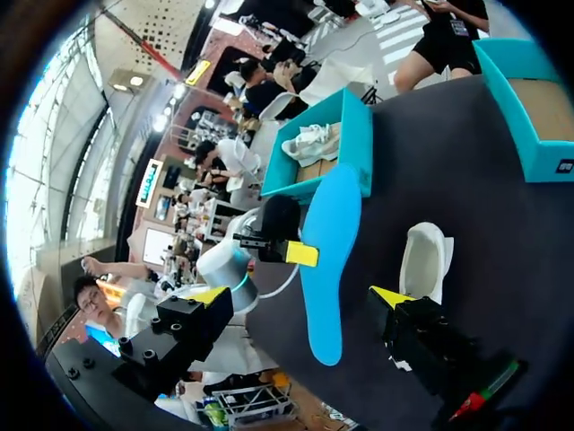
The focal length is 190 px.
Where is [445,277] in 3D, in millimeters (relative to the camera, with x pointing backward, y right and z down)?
(-279, 286, 112)

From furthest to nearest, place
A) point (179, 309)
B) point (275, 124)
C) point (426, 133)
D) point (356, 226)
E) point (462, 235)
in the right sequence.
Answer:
1. point (275, 124)
2. point (426, 133)
3. point (462, 235)
4. point (356, 226)
5. point (179, 309)

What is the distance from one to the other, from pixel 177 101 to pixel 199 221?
5.11 meters

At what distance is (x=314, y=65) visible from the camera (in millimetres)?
2649

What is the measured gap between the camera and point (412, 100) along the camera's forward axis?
1.309 ft

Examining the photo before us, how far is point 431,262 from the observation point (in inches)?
10.36

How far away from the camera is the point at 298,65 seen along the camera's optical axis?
101.09 inches

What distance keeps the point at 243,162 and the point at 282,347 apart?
6.508ft

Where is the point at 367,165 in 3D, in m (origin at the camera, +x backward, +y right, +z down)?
(-0.465, 0.178, -0.147)

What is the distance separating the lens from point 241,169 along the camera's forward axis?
211.2 centimetres

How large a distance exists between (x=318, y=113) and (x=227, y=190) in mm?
2158

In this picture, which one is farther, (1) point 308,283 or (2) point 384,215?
(2) point 384,215

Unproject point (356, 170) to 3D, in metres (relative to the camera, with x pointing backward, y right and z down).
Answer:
(-0.434, 0.137, -0.123)

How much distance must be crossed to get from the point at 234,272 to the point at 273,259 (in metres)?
0.15

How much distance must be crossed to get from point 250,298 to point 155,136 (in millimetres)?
7083

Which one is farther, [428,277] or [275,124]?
[275,124]

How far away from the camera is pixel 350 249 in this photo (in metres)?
0.18

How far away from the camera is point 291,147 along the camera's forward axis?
667mm

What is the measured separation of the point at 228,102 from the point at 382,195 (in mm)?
5407

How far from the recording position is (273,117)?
5.441ft

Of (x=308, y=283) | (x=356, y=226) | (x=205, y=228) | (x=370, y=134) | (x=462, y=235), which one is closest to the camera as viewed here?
(x=356, y=226)

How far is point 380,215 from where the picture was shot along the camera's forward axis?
0.44m

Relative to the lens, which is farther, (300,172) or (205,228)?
(205,228)
